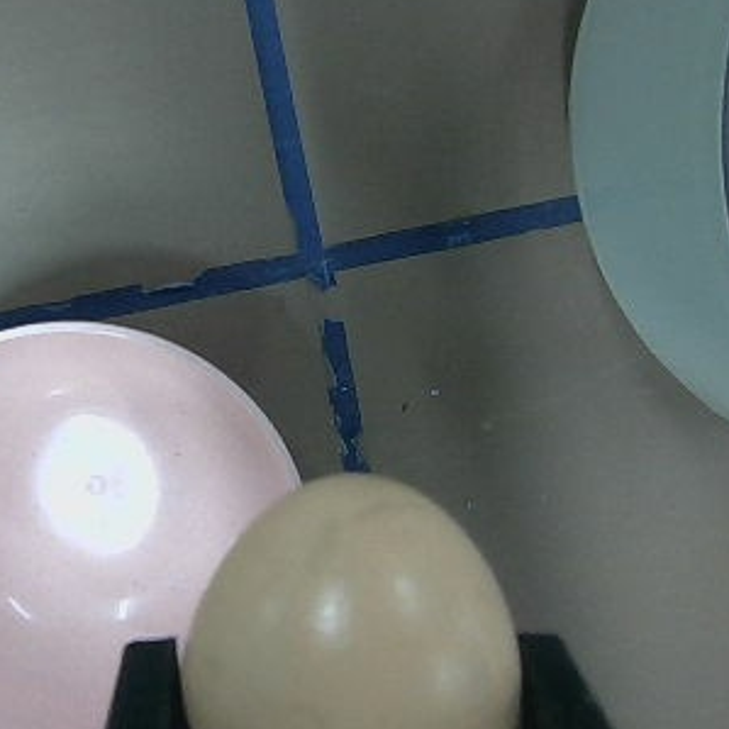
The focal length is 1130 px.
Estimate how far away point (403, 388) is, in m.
0.411
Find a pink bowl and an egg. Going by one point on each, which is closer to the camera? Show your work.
Pink bowl: at (42, 501), depth ≈ 40.3 cm
Egg: at (352, 676), depth ≈ 13.4 cm
Depths: 13.4 < 40.3
Answer: egg
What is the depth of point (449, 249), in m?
0.403
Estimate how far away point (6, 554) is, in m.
0.403
